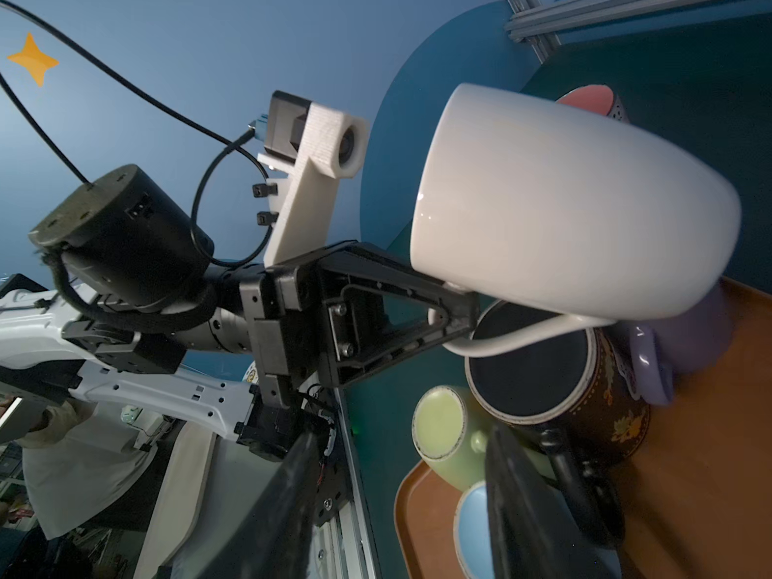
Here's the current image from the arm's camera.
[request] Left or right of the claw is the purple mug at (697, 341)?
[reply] Compared with the jaws, the purple mug at (697, 341) is off to the right.
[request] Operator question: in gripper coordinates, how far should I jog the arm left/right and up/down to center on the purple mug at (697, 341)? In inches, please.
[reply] The sideways and vertical offset from the gripper's axis to the purple mug at (697, 341) is 8.9 inches right and 2.6 inches down.
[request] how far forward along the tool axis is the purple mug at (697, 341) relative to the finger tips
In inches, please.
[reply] The approach-axis offset between the TCP and the purple mug at (697, 341) is 5.2 inches.
